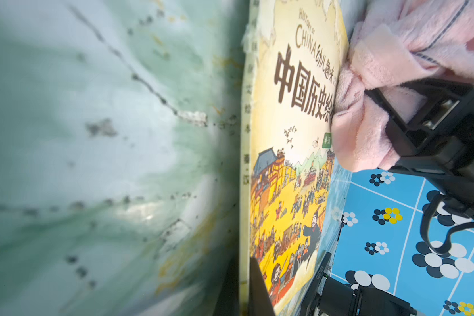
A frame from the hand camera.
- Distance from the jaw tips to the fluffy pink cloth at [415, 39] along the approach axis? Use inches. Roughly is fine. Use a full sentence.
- The approach depth from the fingertips to the fluffy pink cloth at [415, 39] is about 4 inches.
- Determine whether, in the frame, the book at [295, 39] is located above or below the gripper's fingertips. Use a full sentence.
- In the frame, the book at [295, 39] is above the gripper's fingertips.
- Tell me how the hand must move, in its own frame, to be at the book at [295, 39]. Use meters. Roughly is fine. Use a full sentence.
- In gripper coordinates, the offset from the fingertips to the book at [295, 39] is 0.03 meters right, 0.09 meters up and 0.04 meters forward.
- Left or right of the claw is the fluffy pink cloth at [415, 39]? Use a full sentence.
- To line up with the fluffy pink cloth at [415, 39], the gripper must shift right.
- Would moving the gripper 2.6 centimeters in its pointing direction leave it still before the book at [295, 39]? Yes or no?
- Yes.
